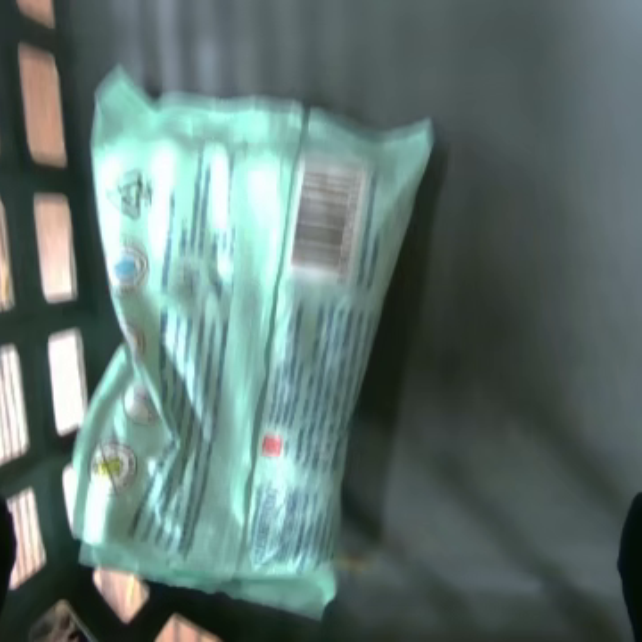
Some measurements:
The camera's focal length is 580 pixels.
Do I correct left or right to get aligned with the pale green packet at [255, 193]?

left

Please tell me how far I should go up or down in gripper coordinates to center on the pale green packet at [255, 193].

39 mm up

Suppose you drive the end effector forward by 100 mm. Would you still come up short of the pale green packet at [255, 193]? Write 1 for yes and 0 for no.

0

